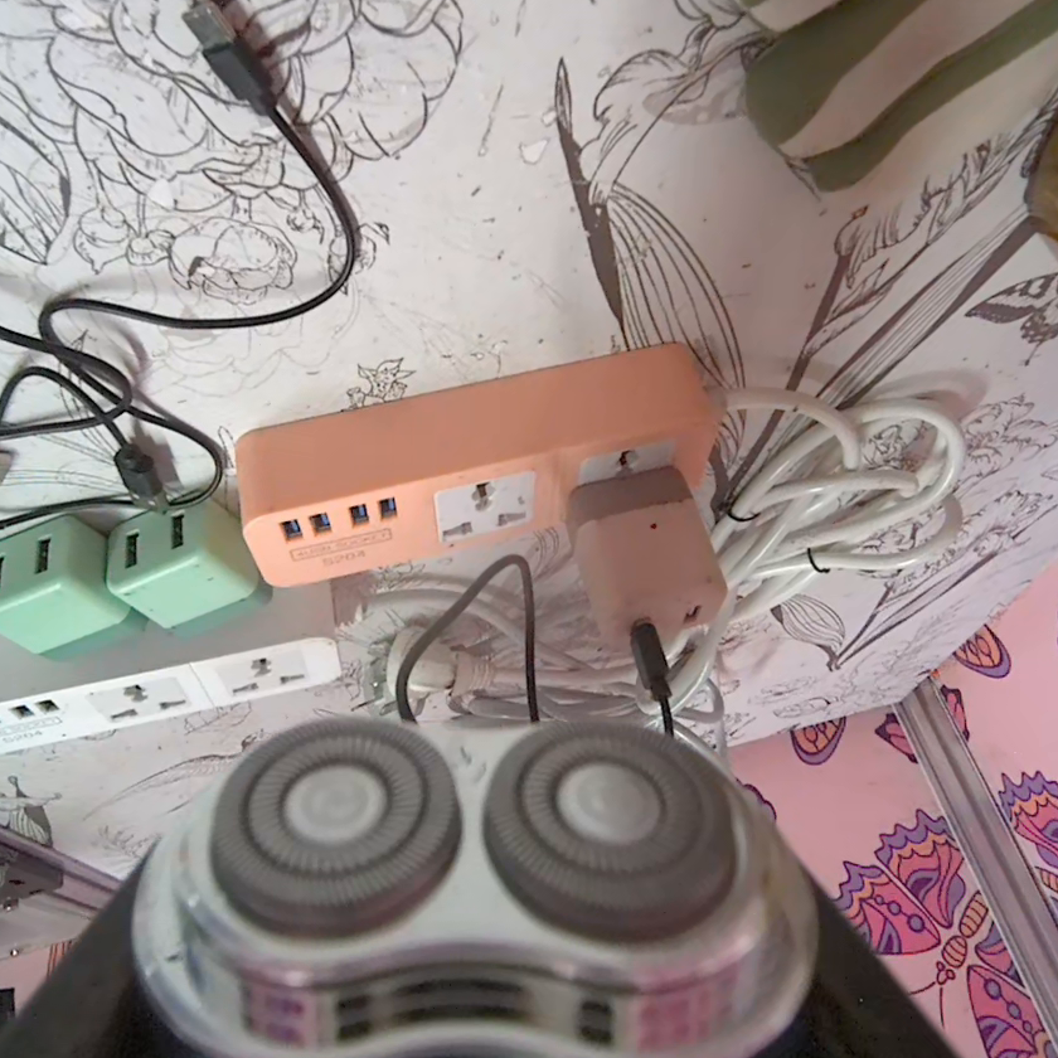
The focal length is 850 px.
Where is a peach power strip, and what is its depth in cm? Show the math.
Pixel: (384, 485)
Opposite edges: (242, 515), (717, 414)
Size in pixels = sqrt((717 - 242)^2 + (515 - 414)^2) = 486 px
Physical size ≈ 15.4 cm
Distance = focal length * physical size / size in pixels = 850 * 15.4 / 486 = 26.9 cm
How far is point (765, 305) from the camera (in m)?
0.287
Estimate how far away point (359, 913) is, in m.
0.061
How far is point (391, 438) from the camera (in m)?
0.274
